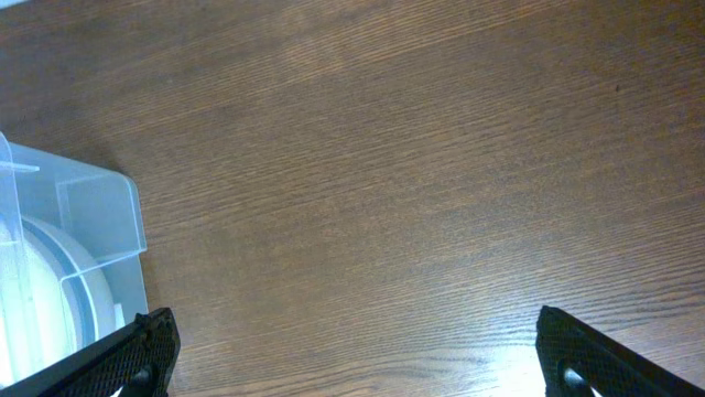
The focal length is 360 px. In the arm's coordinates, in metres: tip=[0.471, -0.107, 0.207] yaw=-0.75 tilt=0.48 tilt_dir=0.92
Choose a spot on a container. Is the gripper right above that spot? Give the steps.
Container: at (84, 260)
Spot straight below the gripper: (362, 249)
Gap right in the image ~ -0.222 m
Gap up in the image ~ -0.009 m
Image right, in the arm's axes = (cos(yaw), sin(yaw)) = (cos(-0.75), sin(-0.75)) = (0.732, -0.682)
Image up, in the arm's axes = (-sin(yaw), cos(yaw)) = (0.682, 0.732)
Move = gap right * image right + gap up * image up = -0.222 * (0.732, -0.682) + (-0.009) * (0.682, 0.732) = (-0.169, 0.145) m
Goal = tip + move = (0.471, -0.107) + (-0.169, 0.145) = (0.302, 0.038) m
Distance to move = sqrt((-0.169)**2 + 0.145**2) = 0.223 m
Lined up (within 0.02 m)? 0.223 >= 0.02, so no
